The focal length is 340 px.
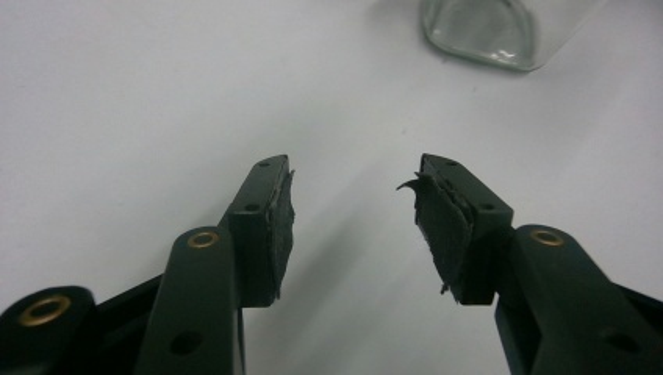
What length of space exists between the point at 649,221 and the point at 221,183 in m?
0.214

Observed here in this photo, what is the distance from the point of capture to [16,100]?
0.493 ft

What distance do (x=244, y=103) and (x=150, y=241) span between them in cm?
7.7

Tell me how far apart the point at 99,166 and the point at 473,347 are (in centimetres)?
17.6

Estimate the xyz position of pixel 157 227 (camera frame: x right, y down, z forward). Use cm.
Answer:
(-7.2, 1.6, 14.0)

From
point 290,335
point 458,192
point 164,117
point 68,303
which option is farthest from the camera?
point 164,117

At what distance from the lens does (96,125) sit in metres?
0.152

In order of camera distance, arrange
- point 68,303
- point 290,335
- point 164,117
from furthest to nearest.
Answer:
point 164,117 → point 290,335 → point 68,303

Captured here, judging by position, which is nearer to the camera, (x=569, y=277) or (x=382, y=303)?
(x=569, y=277)

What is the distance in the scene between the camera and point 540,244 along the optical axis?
7.2cm

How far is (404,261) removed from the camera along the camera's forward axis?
0.149 metres

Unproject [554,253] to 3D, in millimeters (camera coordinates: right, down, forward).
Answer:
(46, 14, 69)

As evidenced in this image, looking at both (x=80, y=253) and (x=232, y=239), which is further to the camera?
(x=80, y=253)

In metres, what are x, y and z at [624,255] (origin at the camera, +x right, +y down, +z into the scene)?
(0.144, 0.033, 0.165)

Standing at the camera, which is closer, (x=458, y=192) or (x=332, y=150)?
(x=458, y=192)

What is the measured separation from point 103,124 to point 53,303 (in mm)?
117

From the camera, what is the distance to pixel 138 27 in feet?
0.570

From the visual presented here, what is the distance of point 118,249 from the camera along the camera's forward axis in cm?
13.5

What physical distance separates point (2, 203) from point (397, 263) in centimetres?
16.3

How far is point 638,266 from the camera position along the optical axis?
164mm

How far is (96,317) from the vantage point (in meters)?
0.063

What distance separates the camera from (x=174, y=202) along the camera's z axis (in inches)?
5.73

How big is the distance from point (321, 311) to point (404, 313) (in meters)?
0.035
